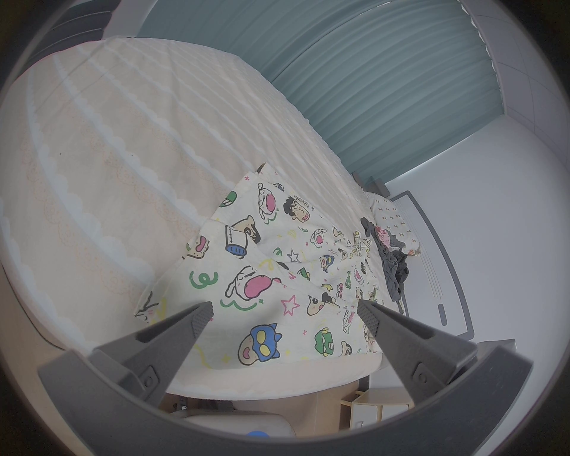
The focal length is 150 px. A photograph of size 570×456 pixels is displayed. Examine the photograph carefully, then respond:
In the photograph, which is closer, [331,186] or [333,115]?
[331,186]

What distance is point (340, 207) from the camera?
21.82 inches

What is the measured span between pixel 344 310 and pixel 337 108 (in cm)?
160.6

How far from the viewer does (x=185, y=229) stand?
0.450ft

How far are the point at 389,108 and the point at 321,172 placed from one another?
1.33 metres

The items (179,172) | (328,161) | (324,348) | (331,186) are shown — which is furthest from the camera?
(328,161)

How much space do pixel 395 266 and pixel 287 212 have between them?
825 mm

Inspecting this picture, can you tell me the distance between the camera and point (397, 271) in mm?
759

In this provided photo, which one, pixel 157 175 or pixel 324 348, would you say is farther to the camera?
pixel 324 348

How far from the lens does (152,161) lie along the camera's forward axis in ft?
0.43

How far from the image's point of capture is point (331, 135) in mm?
1382

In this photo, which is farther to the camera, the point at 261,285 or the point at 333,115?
the point at 333,115

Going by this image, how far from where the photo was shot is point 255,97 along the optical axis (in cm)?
45.5

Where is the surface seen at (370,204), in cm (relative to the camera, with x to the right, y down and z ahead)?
(77.9, -21.4, 127.3)

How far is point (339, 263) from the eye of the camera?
0.35 metres

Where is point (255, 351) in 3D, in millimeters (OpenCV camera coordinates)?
(-27, 118, 123)

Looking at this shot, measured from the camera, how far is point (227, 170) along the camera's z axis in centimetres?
21.6

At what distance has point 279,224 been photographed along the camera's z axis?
0.791 feet

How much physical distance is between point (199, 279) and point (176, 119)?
0.24 meters

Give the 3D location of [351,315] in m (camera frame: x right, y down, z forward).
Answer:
(0.127, 0.165, 0.253)

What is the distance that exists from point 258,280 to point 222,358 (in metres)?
0.08

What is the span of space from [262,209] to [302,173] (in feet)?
0.82

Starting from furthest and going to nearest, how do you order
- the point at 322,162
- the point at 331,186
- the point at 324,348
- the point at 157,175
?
the point at 322,162 → the point at 331,186 → the point at 324,348 → the point at 157,175
